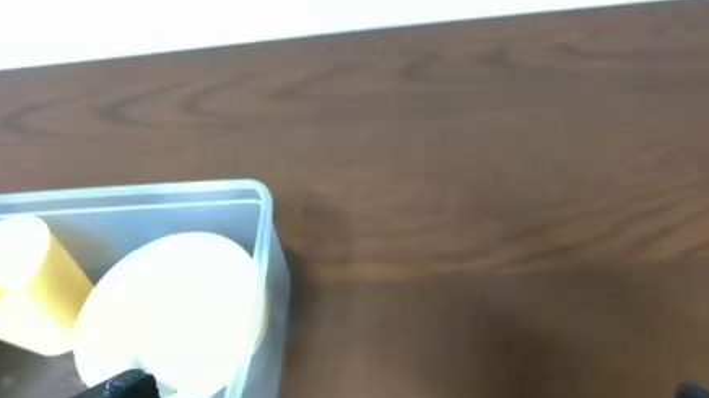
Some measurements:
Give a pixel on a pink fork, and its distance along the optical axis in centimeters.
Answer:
pink fork not found
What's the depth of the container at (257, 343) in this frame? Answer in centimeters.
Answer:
31.5
